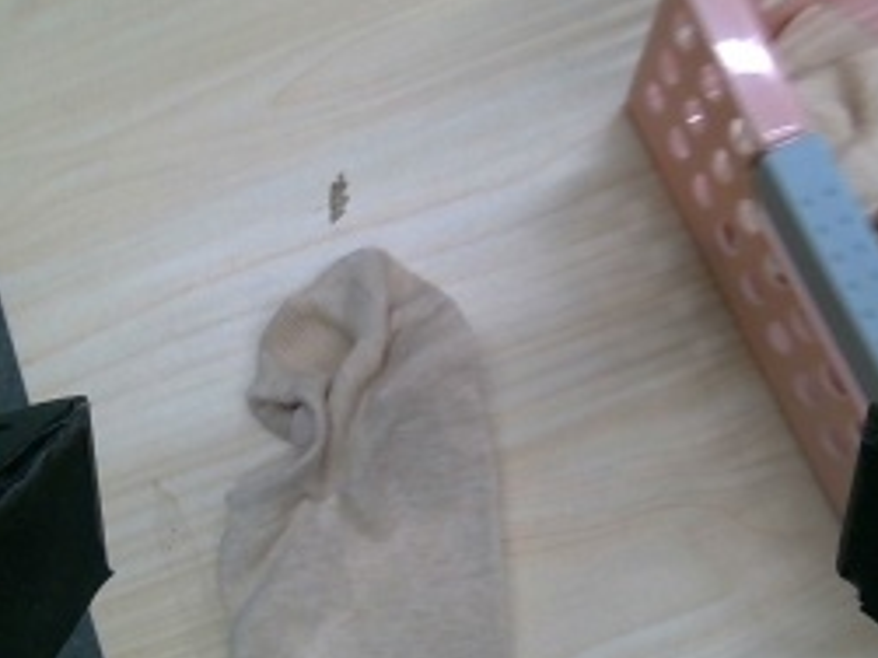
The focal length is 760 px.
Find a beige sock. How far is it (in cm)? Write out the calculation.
Pixel: (362, 568)
Edges: (225, 540), (497, 521)
Apparent size = sqrt((497 - 225)**2 + (540 - 521)**2) = 273 px
Physical size ~ 7.9 cm
Distance from the camera = focal length * physical size / apparent size = 760 * 7.9 / 273 = 22.0 cm
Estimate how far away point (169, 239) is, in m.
0.238
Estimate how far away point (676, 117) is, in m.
0.203
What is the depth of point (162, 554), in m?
0.222
